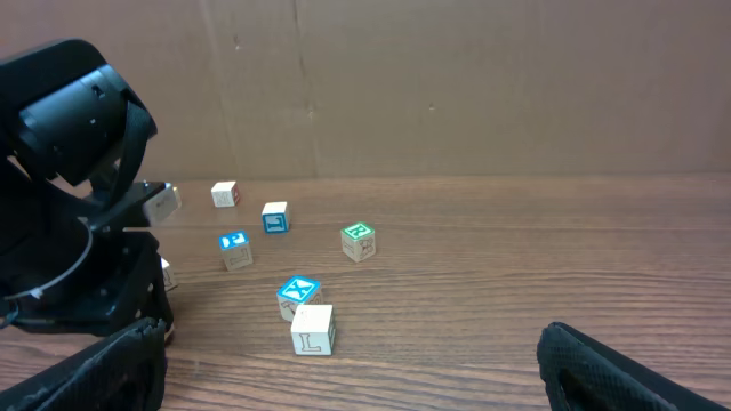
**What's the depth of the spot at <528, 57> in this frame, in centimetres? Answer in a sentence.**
In this image, the depth of the spot at <528, 57> is roughly 52.4 centimetres.

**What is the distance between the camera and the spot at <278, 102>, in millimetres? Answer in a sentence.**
From where the picture was taken, the spot at <278, 102> is about 597 millimetres away.

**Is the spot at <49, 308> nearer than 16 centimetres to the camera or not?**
no

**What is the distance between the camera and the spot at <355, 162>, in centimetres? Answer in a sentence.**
The distance between the lens and the spot at <355, 162> is 62.7 centimetres.

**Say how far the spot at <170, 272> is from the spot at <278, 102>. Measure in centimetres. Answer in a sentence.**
The segment joining the spot at <170, 272> and the spot at <278, 102> has a length of 31.9 centimetres.

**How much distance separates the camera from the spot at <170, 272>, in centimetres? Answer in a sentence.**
The spot at <170, 272> appears at a camera distance of 39.5 centimetres.

